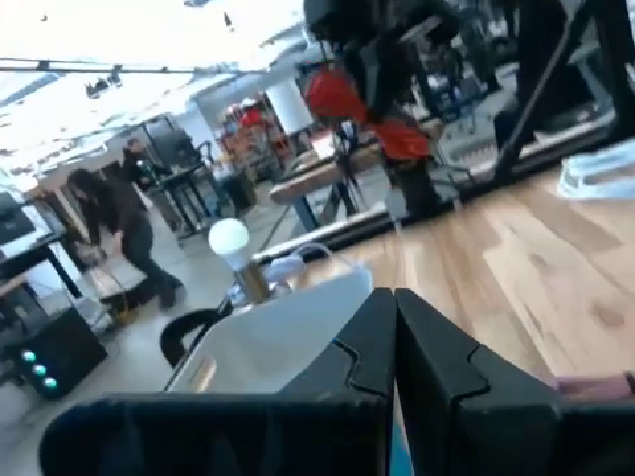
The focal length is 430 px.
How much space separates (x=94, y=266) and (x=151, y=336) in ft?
4.930

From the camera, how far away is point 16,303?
3.850 meters

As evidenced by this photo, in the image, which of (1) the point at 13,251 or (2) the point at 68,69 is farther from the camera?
(2) the point at 68,69

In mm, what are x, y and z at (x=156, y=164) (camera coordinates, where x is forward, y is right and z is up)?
(5646, -2026, 931)

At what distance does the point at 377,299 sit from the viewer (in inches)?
3.84

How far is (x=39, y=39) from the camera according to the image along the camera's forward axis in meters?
4.938

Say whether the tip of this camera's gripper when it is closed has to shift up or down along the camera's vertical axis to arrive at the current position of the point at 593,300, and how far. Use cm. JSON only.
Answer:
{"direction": "down", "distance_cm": 3.9}

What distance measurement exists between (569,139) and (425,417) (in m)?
0.827

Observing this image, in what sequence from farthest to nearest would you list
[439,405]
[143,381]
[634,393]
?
[143,381], [634,393], [439,405]

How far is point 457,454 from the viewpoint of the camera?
59 millimetres

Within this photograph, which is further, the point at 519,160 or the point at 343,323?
the point at 519,160

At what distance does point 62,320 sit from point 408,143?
400.9 cm

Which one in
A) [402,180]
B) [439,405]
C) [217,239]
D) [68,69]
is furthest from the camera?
[68,69]

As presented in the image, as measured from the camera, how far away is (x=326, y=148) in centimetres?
224.8

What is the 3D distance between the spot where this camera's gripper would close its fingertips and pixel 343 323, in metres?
0.388

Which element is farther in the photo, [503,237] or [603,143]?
[603,143]

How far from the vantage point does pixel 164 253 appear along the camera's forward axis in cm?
582.7

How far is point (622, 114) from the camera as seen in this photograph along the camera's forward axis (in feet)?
2.193

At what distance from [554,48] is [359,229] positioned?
1.550 feet

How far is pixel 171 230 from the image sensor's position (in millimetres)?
5901

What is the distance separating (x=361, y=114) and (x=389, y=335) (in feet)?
1.294

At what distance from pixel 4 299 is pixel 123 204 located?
5.050ft

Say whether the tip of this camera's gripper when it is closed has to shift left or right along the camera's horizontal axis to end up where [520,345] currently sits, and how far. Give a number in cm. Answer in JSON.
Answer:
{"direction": "right", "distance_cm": 16.3}

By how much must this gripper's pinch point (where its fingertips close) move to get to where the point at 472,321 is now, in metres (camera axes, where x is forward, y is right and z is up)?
(0.325, 0.142, -0.068)

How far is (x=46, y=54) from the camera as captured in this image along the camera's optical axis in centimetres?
503.5

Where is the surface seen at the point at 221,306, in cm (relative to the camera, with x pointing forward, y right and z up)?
(76.2, -16.5, -11.9)

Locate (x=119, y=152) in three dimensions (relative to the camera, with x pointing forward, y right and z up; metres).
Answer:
(5.494, -2.415, 1.047)
